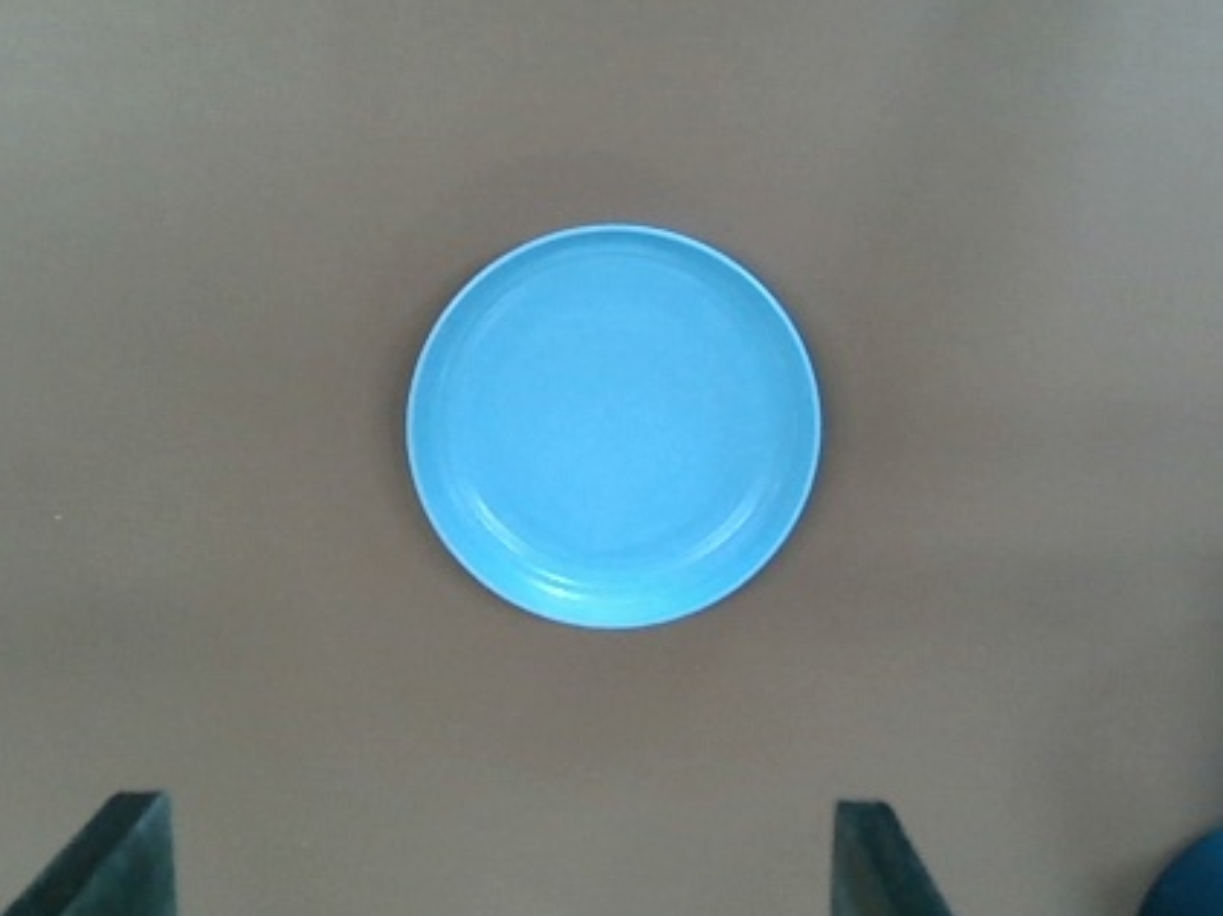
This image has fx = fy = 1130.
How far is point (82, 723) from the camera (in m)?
0.597
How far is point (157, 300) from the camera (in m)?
0.550
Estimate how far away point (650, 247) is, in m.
0.532
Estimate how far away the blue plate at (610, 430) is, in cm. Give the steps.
Real span: about 19.9 cm
Edges: (407, 426), (821, 426)
Span in pixels = 821 - 407 = 414 px
Depth = focal length * real span / span in pixels = 1130 * 19.9 / 414 = 54.3 cm
